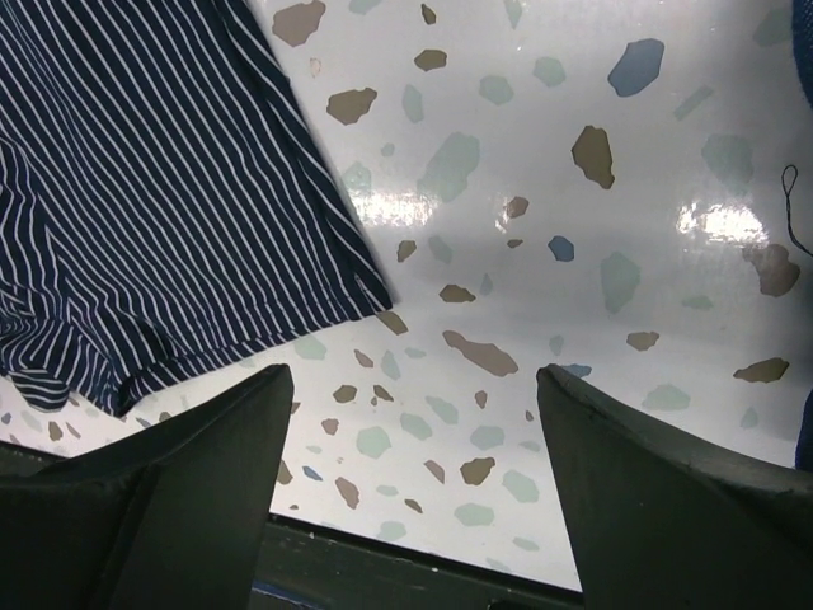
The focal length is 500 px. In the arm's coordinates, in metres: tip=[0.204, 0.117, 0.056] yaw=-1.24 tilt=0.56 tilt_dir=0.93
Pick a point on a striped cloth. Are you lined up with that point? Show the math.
Striped cloth: pixel (179, 234)
Where the gripper would land: (456, 310)
Gap right in the picture ≈ -0.124 m
Gap up in the picture ≈ 0.020 m
Picture right, in the arm's axes = (cos(yaw), sin(yaw)) = (cos(-1.24), sin(-1.24)) = (0.325, -0.946)
Picture up, in the arm's axes = (-sin(yaw), cos(yaw)) = (0.946, 0.325)
Move = gap right · picture right + gap up · picture up = -0.124 · (0.325, -0.946) + 0.020 · (0.946, 0.325) = (-0.021, 0.124) m
Goal = tip + move = (0.204, 0.117) + (-0.021, 0.124) = (0.183, 0.241) m
Distance to move = √((-0.021)² + 0.124²) = 0.126 m
Lined up (within 0.02 m)? 0.126 ≥ 0.02, so no
